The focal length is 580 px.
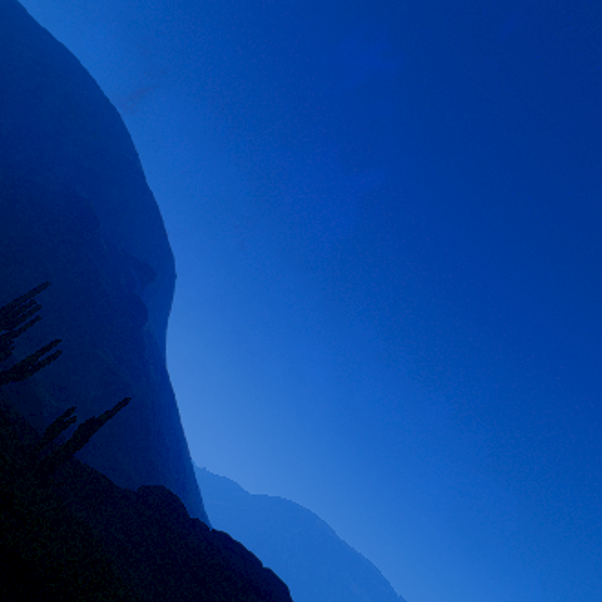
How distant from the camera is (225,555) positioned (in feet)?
102

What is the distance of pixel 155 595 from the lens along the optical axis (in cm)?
2648

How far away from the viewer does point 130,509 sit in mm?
33646

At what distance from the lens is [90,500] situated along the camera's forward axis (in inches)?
1151

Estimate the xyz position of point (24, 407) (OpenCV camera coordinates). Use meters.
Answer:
(-19.07, 7.30, 42.21)

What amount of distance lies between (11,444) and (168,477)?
191 ft

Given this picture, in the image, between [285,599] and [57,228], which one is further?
[57,228]

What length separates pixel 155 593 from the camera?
1046 inches

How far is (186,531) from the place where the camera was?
3242 centimetres

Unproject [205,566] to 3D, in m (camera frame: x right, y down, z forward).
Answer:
(-4.59, 12.86, 29.47)

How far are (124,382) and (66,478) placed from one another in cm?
4102

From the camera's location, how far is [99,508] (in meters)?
29.7

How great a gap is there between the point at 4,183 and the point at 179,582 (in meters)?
60.4

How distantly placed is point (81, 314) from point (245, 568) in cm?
4446

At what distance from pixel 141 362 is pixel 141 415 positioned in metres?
10.7

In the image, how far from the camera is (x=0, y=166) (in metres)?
76.6

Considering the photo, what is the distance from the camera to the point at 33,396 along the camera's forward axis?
45.2 m

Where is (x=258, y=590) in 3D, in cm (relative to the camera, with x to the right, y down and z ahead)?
(-217, 1515, 3175)

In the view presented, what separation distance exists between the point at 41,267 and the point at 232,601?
4898cm
